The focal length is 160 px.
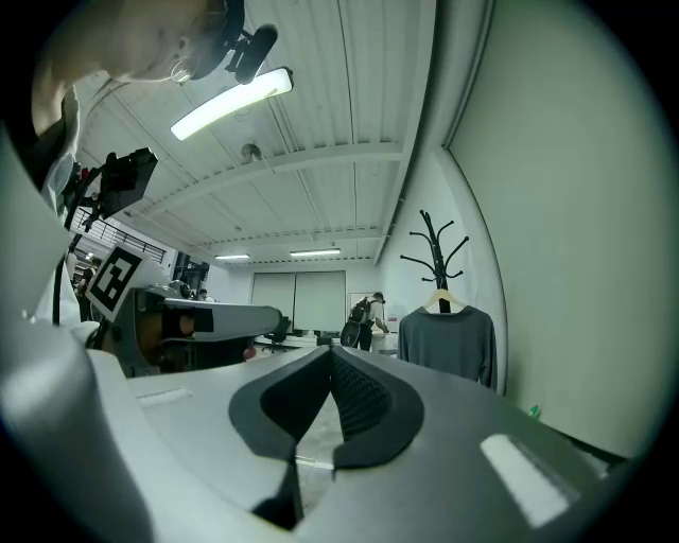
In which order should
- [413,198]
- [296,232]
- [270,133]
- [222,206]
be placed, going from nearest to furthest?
[270,133] < [413,198] < [222,206] < [296,232]

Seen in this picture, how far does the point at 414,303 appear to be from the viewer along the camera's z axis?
2.029m

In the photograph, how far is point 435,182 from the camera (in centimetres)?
121.9

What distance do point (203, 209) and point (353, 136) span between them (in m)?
2.996

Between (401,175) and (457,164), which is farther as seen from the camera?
(401,175)

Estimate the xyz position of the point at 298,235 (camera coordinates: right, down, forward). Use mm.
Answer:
(-912, -772, 3625)

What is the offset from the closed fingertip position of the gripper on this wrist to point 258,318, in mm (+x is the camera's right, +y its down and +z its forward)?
(-59, -12, 16)

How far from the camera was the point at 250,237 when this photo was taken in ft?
12.245

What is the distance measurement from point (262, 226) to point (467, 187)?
3545 mm

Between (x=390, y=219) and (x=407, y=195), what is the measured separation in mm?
659

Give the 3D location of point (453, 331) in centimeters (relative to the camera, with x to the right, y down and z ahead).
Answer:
(54.7, 29.5, 63.5)

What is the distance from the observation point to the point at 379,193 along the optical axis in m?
2.356

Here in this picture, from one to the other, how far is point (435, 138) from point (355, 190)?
53.81 inches

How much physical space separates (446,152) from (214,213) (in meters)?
3.797

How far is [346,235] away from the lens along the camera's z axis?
3.511m

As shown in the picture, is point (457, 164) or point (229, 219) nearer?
point (457, 164)

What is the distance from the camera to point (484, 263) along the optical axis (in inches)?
32.59

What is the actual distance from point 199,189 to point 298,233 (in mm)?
2189

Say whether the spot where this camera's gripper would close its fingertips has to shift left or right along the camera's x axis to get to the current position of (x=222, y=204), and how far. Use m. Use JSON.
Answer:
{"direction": "left", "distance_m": 2.095}

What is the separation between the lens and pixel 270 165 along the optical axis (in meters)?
1.615

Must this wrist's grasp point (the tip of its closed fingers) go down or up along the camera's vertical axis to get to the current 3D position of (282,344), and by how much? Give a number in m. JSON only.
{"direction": "down", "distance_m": 2.396}

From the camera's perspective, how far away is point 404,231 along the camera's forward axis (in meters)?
2.339

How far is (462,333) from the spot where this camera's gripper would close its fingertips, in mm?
804

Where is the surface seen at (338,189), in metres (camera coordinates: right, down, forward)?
(0.016, -1.220, 2.299)

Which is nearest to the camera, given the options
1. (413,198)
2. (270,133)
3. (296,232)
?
(270,133)

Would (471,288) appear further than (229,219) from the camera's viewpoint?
No

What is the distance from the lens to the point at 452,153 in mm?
1086
